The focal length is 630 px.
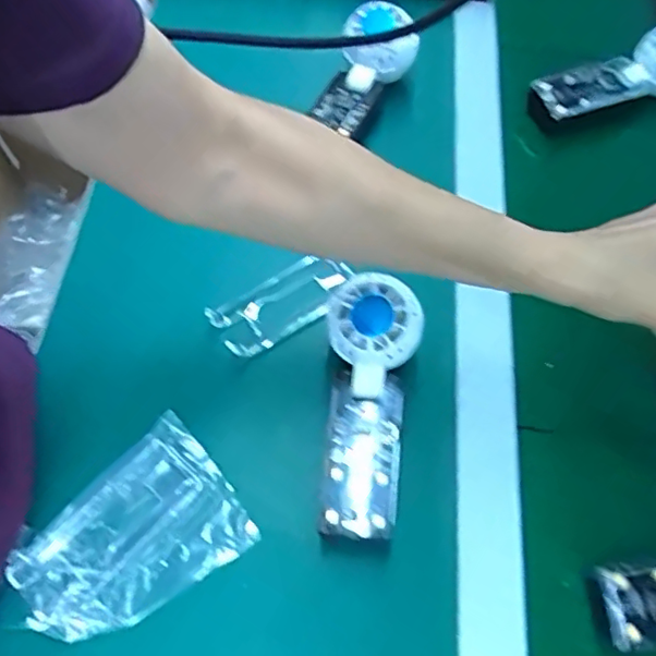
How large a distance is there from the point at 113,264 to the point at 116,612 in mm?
296

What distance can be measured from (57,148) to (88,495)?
0.23 meters

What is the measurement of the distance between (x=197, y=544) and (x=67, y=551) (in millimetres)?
76

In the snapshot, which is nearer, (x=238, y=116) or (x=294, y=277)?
(x=238, y=116)

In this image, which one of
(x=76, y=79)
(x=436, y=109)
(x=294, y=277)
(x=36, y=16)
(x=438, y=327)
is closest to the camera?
(x=36, y=16)

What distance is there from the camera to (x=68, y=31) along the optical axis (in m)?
0.21

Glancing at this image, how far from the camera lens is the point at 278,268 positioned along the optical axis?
50.2cm

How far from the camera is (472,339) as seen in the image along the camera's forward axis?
1.478ft

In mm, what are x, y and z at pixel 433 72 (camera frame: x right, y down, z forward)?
(100, -243, 596)

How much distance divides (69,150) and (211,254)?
26.2 cm

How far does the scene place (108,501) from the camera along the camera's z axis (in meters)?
0.40

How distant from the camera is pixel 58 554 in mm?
381

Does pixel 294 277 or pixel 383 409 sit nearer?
pixel 383 409

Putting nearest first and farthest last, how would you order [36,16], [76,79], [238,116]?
1. [36,16]
2. [76,79]
3. [238,116]

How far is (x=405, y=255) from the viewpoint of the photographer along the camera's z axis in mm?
347

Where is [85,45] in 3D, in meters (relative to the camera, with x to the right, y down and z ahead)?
(-0.082, -0.096, 0.216)

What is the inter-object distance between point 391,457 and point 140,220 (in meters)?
0.30

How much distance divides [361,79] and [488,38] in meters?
0.16

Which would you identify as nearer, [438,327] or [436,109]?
[438,327]

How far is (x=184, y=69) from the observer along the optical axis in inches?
11.02

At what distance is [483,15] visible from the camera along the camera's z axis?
2.044 ft

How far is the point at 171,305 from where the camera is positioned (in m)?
0.56

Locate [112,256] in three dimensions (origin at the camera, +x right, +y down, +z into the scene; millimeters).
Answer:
(-186, -62, 555)
